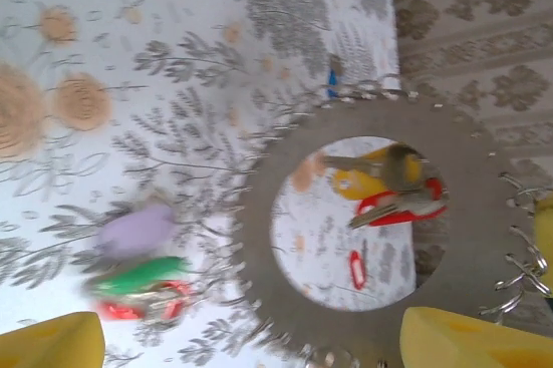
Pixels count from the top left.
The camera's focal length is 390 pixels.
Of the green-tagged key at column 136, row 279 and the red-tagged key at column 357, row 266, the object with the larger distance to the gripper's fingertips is the red-tagged key.
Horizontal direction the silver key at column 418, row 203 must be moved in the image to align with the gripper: left.
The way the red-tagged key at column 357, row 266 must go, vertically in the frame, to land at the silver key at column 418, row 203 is up.
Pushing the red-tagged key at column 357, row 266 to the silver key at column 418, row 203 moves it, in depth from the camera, closer
